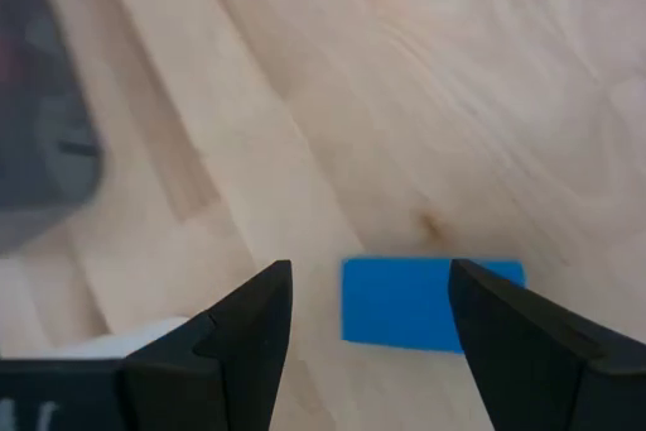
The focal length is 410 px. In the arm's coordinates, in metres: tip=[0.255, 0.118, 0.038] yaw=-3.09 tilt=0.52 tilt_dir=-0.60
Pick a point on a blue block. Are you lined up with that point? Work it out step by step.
Blue block: at (396, 309)
Where the gripper would land: (399, 256)
Error right in the picture ≈ -0.001 m
Error up in the picture ≈ -0.018 m
Picture right, in the arm's axes = (cos(yaw), sin(yaw)) = (cos(-3.09), sin(-3.09)) = (-0.999, -0.052)
Picture up, in the arm's axes = (-sin(yaw), cos(yaw)) = (0.052, -0.999)
Move = error right × picture right + error up × picture up = -0.001 × (-0.999, -0.052) + (-0.018) × (0.052, -0.999) = (0.000, 0.018) m
Goal = tip + move = (0.255, 0.118) + (0.000, 0.018) = (0.255, 0.136) m
Distance to move = √(0.000² + 0.018²) = 0.018 m
Lined up (within 0.02 m)? 0.018 < 0.02, so yes
